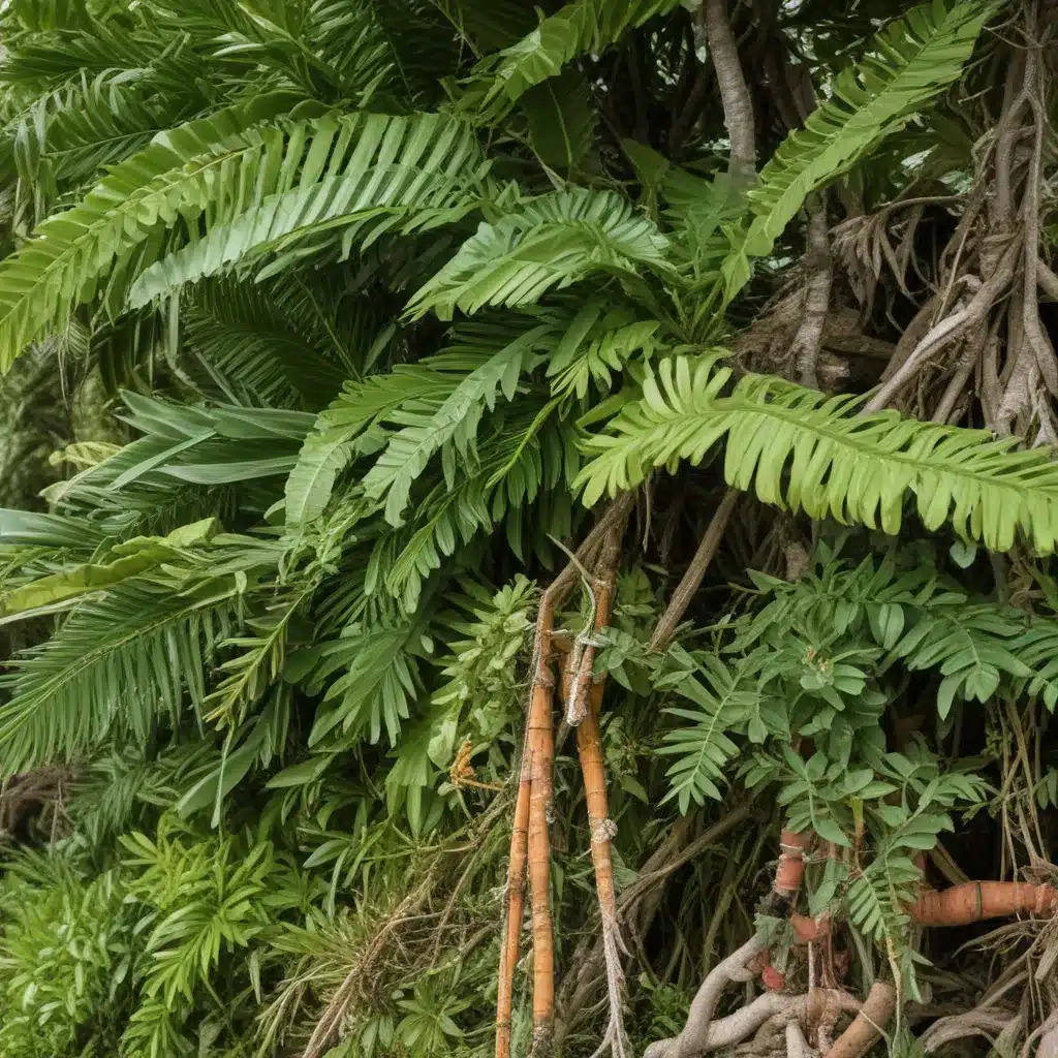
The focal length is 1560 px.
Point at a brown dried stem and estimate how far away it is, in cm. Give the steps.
Pixel: (694, 573)
Opposite edges: (654, 650), (735, 489)
Span in the image = √((735 - 654)² + (650 - 489)²) = 180 px
Actual span ≈ 30.7 cm
Depth = focal length · actual span / span in the image = 1560 · 30.7 / 180 = 266.1 cm
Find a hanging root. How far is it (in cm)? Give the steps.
Pixel: (813, 296)
Opposite edges: (805, 384), (822, 191)
Span in the image = √((822 - 805)² + (384 - 191)²) = 194 px
Actual span ≈ 33.6 cm
Depth = focal length · actual span / span in the image = 1560 · 33.6 / 194 = 270.2 cm
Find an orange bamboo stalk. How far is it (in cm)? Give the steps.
Pixel: (593, 739)
Opposite edges: (603, 913), (619, 529)
Span in the image = √((619 - 603)² + (913 - 529)²) = 384 px
Actual span ≈ 62.8 cm
Depth = focal length · actual span / span in the image = 1560 · 62.8 / 384 = 255.1 cm
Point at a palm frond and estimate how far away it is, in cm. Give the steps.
Pixel: (333, 192)
Opposite edges: (129, 291), (475, 142)
Span in the image = √((475 - 129)² + (291 - 142)²) = 377 px
Actual span ≈ 65.6 cm
Depth = focal length · actual span / span in the image = 1560 · 65.6 / 377 = 271.4 cm
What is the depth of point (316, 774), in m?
2.944
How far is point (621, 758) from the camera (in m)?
2.642
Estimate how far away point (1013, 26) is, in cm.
261.0
